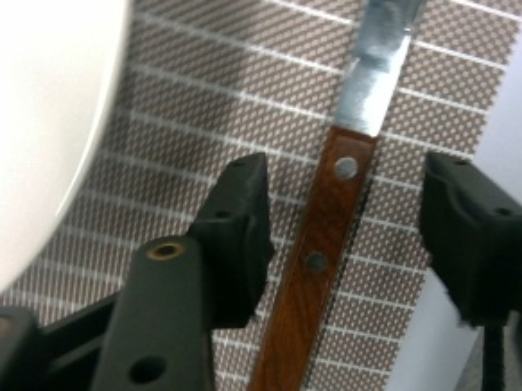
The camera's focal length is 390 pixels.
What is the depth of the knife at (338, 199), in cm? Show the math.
True span ≈ 1.6 cm
Edge pixels: (311, 191), (362, 207)
Apparent span = √((362 − 311)² + (207 − 191)²) = 53 px
Depth = focal length × true span ÷ apparent span = 390 × 1.6 ÷ 53 = 11.8 cm
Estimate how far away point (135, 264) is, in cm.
6.9
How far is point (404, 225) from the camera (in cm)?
11.7
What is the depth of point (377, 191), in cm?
11.4
